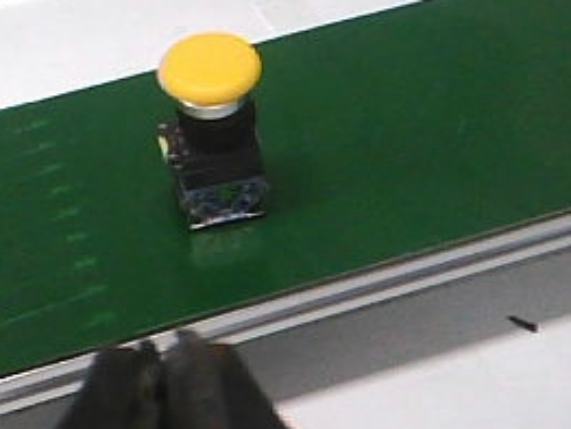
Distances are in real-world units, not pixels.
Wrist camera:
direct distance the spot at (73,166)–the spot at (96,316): 8 centimeters
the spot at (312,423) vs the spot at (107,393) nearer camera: The spot at (107,393)
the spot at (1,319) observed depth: 40 centimeters
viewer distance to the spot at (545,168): 45 centimeters
